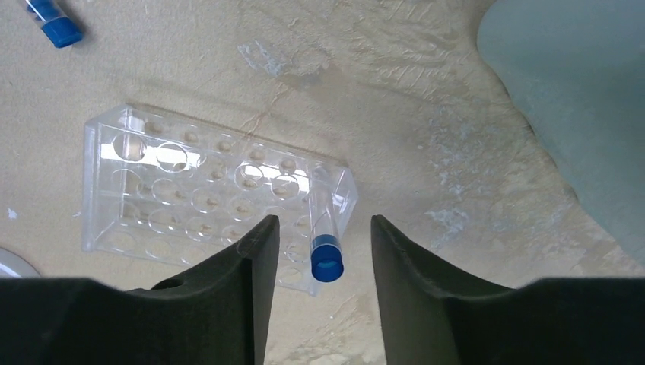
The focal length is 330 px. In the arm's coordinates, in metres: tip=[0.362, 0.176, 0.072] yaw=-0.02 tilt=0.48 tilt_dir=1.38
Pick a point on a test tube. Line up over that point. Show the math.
Test tube: pixel (328, 268)
Spot straight below the gripper: (325, 221)
Error right in the image: about -0.001 m
Error up in the image: about -0.006 m
Image right, in the arm's axes = (cos(yaw), sin(yaw)) = (cos(-0.02), sin(-0.02)) = (1.000, -0.020)
Image up, in the arm's axes = (-sin(yaw), cos(yaw)) = (0.020, 1.000)
Move = error right * image right + error up * image up = -0.001 * (1.000, -0.020) + (-0.006) * (0.020, 1.000) = (-0.001, -0.006) m
New position = tip + move = (0.362, 0.176) + (-0.001, -0.006) = (0.361, 0.170) m
Length of the move = sqrt((-0.001)^2 + (-0.006)^2) = 0.006 m
Already lined up (within 0.02 m)? 0.006 < 0.02, so yes
